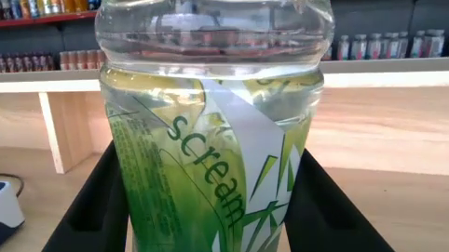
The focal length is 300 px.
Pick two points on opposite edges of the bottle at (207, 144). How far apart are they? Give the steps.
Real span ≈ 5.5 cm
Edge pixels: (115, 144), (305, 144)
Apparent span = 305 - 115 = 190 px
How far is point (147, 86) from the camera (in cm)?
7.6
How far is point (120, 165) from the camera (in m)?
0.094
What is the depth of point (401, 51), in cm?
167.1
